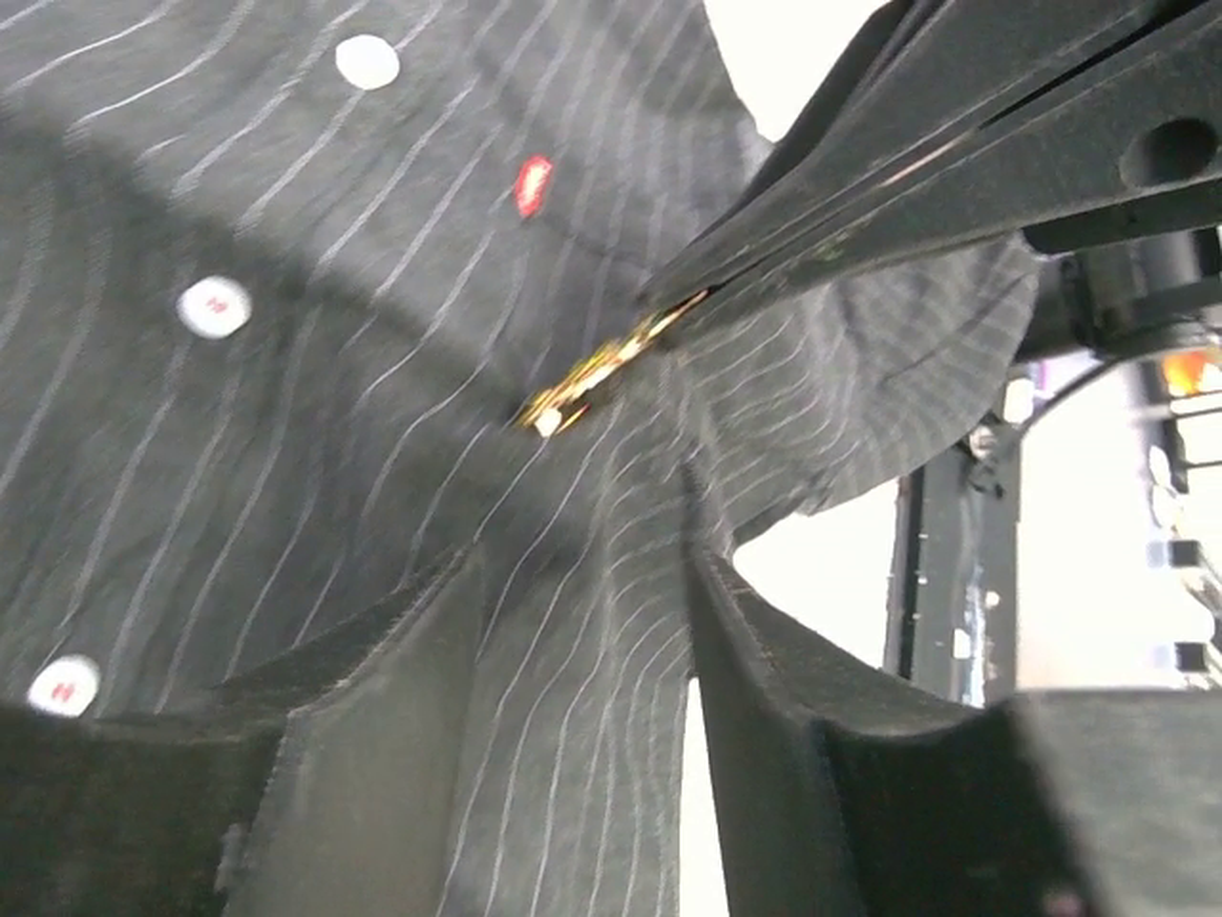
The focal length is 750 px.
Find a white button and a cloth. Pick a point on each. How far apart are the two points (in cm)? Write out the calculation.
White button: pixel (214, 306), depth ≈ 17.9 cm
Cloth: pixel (214, 497), depth ≈ 17.2 cm
Offset in the image plane ≈ 4.6 cm
Depth offset = 17.9 - 17.2 = 0.7 cm
Distance = sqrt(offset in the image plane^2 + depth offset^2) = sqrt(4.6^2 + 0.7^2) = 4.7 cm
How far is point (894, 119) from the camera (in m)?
0.100
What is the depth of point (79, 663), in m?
0.151
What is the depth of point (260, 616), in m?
0.177
